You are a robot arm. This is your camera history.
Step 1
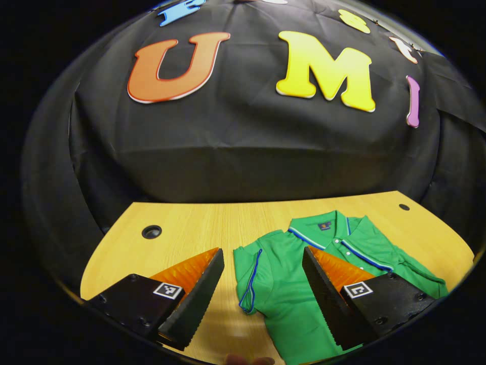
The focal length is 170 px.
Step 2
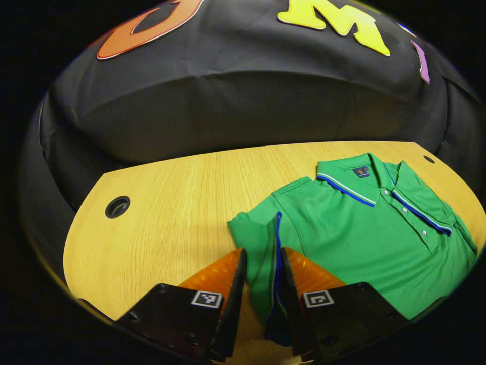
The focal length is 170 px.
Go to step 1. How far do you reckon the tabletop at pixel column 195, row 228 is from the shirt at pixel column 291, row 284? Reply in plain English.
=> Roughly 25.0 centimeters in a straight line.
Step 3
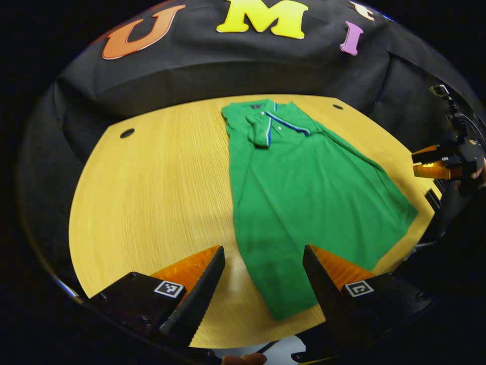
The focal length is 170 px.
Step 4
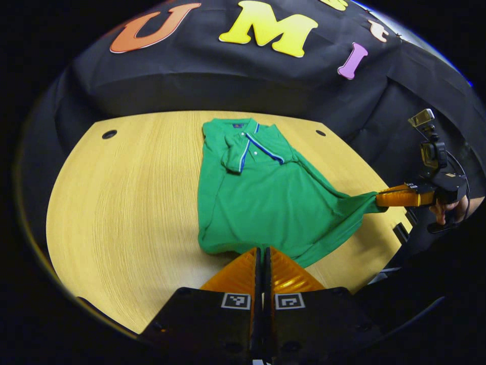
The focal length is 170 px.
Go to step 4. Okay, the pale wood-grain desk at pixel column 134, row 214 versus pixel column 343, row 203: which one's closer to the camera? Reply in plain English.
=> The pale wood-grain desk at pixel column 134, row 214, it seems.
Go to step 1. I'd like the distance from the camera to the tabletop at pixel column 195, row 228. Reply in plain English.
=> It's about 35.7 centimeters away.
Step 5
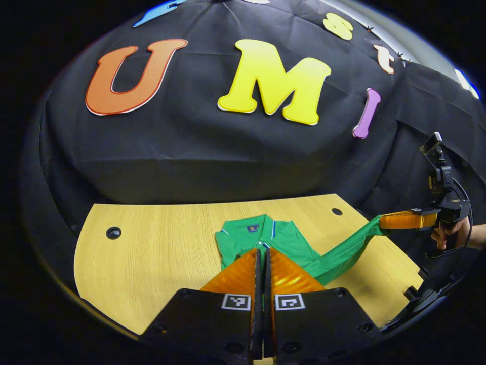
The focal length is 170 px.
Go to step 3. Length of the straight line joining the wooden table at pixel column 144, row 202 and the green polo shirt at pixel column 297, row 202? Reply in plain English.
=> roughly 25.5 centimeters
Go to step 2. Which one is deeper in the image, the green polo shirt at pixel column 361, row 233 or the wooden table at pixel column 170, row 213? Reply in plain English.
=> Looks like the wooden table.
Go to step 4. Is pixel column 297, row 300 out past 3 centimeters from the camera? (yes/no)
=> yes
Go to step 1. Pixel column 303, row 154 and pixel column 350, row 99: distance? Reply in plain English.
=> Close to 25.6 centimeters.
